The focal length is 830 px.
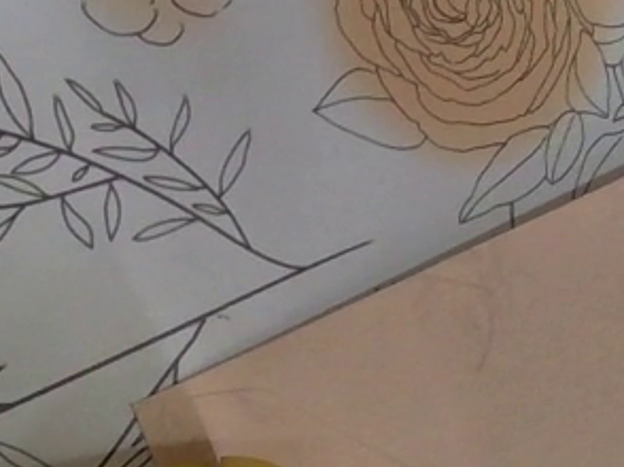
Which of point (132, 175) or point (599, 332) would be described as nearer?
point (132, 175)

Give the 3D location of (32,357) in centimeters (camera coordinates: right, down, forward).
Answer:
(-3.1, 1.4, 9.0)

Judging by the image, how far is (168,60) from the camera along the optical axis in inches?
3.87

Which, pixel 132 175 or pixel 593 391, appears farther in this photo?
pixel 593 391

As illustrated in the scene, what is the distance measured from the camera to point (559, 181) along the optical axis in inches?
4.76

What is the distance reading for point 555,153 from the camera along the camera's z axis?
0.397 ft

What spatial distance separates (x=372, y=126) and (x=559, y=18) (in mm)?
35

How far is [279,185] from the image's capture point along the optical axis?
0.339ft

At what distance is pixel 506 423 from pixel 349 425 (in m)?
0.022

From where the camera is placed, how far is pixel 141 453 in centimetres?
9.4

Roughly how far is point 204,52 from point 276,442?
0.048 m

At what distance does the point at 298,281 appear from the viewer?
0.340 ft

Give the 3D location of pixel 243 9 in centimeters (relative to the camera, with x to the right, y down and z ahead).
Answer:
(-0.9, -2.8, 10.3)

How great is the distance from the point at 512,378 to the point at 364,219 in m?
0.029

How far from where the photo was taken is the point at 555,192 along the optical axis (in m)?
0.121

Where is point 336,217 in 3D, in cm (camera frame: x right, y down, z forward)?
(0.3, -0.2, 10.6)

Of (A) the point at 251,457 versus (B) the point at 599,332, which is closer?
(A) the point at 251,457

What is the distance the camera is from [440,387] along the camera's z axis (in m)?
0.109

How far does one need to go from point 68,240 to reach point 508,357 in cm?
5.9

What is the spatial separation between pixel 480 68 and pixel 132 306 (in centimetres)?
5.8

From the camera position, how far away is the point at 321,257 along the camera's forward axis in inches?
4.14
